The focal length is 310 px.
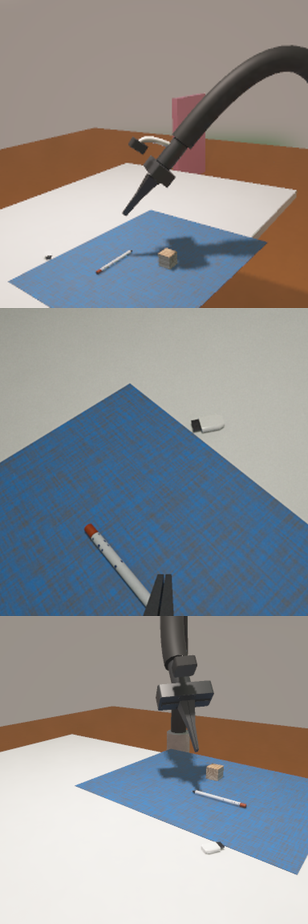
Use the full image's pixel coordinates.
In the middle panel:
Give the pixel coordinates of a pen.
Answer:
(120, 567)

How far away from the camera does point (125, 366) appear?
0.421 metres

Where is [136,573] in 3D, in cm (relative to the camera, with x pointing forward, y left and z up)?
(25.7, 1.4, -9.2)

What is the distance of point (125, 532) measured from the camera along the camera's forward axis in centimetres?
27.9

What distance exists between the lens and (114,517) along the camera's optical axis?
28.9 centimetres

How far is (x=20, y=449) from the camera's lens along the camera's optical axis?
359 mm

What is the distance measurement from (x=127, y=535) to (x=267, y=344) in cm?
31.6

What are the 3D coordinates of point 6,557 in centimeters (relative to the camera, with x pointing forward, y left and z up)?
(28.3, 12.9, -8.4)

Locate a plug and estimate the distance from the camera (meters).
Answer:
[208,423], 0.330 meters

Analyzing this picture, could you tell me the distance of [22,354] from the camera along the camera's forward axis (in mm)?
470

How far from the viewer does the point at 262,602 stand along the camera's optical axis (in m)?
0.228

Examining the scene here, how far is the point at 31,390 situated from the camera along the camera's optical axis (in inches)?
16.45

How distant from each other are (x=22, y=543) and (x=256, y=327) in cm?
40.4

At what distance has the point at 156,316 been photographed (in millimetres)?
483
